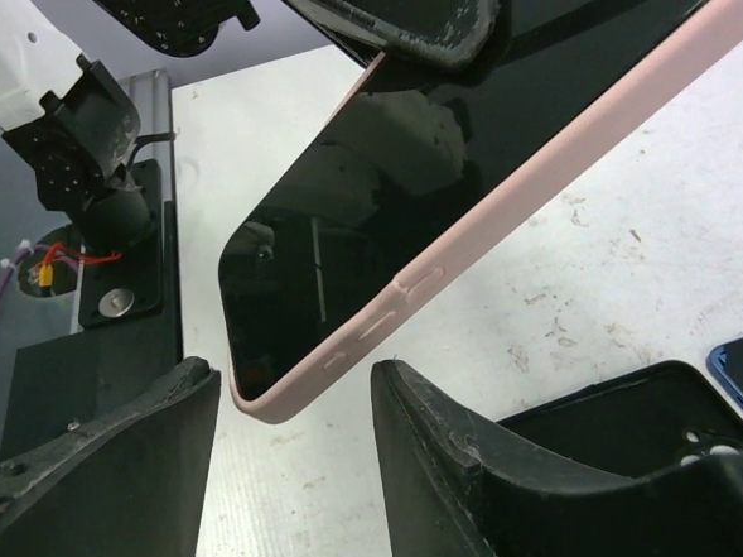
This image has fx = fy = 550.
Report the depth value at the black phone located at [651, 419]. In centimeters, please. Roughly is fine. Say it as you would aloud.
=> thirty-one centimetres
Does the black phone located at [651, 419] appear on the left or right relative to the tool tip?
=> right
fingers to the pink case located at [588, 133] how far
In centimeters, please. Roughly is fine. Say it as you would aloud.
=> nine centimetres
